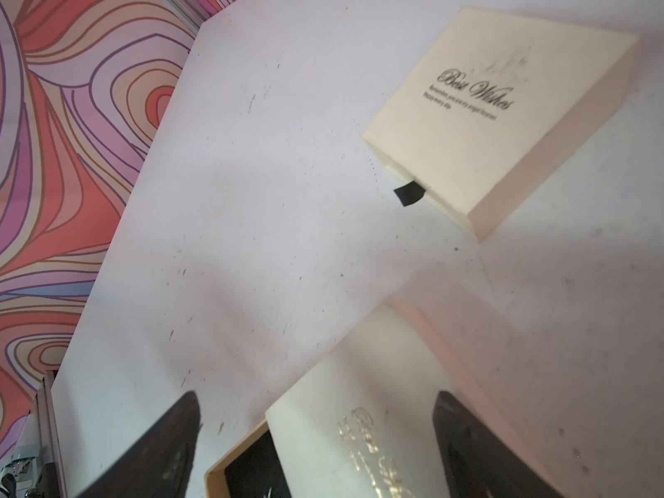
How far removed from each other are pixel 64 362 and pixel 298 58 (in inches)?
23.43

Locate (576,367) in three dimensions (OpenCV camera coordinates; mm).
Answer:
(96, 44, 116)

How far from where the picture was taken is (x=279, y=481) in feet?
0.506

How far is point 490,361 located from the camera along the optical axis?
13.2 cm

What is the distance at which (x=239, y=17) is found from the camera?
441 mm

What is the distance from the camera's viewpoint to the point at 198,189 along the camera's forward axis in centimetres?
35.1

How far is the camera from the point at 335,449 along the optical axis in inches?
4.89

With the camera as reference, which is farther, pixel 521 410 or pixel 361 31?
pixel 361 31

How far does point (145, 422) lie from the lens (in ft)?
0.888

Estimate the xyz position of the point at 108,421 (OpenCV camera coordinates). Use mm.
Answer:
(-266, 191, 315)

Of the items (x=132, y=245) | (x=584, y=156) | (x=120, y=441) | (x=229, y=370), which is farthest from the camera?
(x=132, y=245)

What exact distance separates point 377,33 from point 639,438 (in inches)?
11.00

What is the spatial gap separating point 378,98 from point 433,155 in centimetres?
10.5

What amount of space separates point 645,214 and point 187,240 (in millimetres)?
366

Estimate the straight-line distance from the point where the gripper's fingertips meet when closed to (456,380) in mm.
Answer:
55

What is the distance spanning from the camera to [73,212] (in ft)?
1.611

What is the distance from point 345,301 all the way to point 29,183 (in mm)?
598

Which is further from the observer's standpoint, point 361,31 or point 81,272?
point 81,272

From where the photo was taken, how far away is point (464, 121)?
0.440ft

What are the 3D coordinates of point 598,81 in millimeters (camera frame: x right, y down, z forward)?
(99, -58, 110)

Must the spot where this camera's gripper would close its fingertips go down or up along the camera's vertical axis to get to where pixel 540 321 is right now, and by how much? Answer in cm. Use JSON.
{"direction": "up", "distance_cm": 2.1}

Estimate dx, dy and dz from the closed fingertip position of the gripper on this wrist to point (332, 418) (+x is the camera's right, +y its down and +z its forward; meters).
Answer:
(0.005, 0.022, 0.034)

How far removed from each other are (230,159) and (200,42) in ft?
1.182

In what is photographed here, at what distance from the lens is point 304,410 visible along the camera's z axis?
0.454 feet

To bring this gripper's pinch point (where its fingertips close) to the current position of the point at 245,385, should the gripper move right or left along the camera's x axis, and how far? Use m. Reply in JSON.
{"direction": "left", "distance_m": 0.062}

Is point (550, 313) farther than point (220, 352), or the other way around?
point (220, 352)

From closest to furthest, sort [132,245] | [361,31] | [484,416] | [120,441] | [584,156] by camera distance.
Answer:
[484,416], [584,156], [361,31], [120,441], [132,245]
